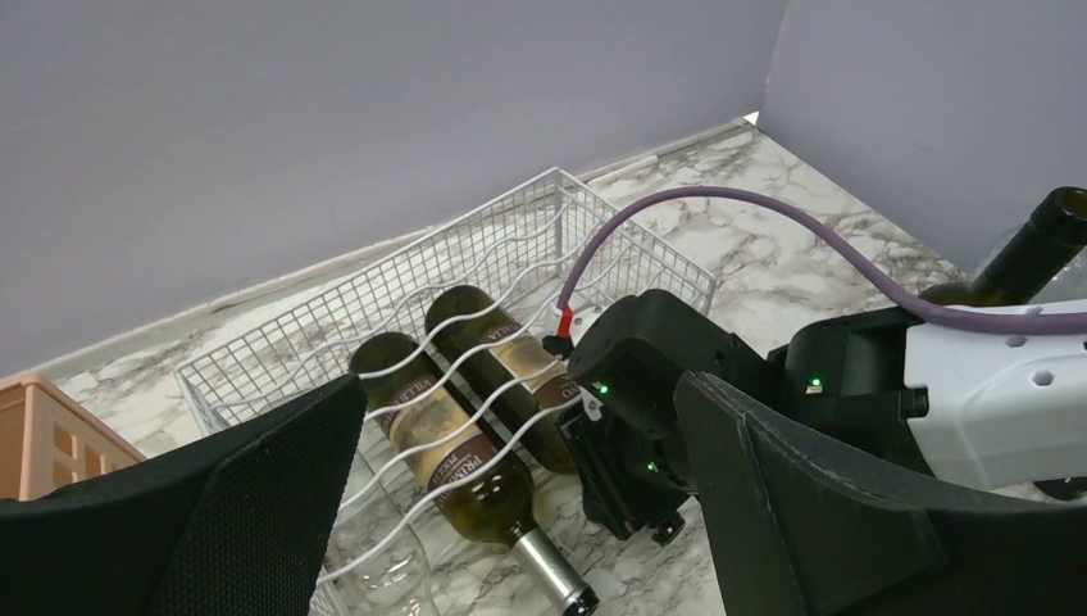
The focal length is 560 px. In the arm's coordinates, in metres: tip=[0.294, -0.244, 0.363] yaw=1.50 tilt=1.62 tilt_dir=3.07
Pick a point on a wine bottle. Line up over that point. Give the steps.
Wine bottle: at (1047, 243)
Going straight down, the gripper lands: below the image
Error right in the image ≈ 0.275 m
Error up in the image ≈ 0.139 m
Image right, in the arm's axes = (cos(yaw), sin(yaw)) = (cos(1.50), sin(1.50)) = (0.071, 0.997)
Image up, in the arm's axes = (-sin(yaw), cos(yaw)) = (-0.997, 0.071)
Move = error right × image right + error up × image up = 0.275 × (0.071, 0.997) + 0.139 × (-0.997, 0.071) = (-0.119, 0.284) m
Target = tip + move = (0.294, -0.244) + (-0.119, 0.284) = (0.175, 0.040) m
Distance to move = √((-0.119)² + 0.284²) = 0.308 m
Lined up already (within 0.02 m)? 0.308 ≥ 0.02, so no
